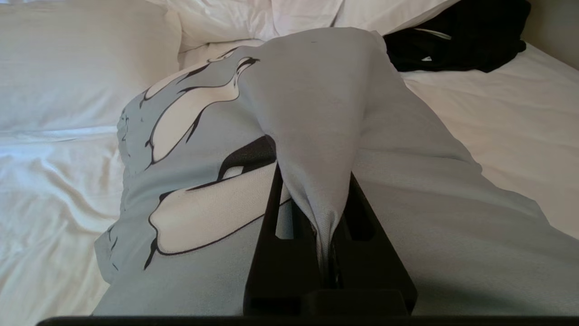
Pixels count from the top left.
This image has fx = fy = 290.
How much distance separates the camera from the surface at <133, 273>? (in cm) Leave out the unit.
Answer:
13.1
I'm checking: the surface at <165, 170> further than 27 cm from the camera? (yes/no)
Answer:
no
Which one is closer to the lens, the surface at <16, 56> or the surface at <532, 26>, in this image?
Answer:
surface at <16, 56>
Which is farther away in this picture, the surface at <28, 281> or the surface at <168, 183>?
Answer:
surface at <28, 281>
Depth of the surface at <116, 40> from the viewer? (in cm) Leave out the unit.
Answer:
66.8
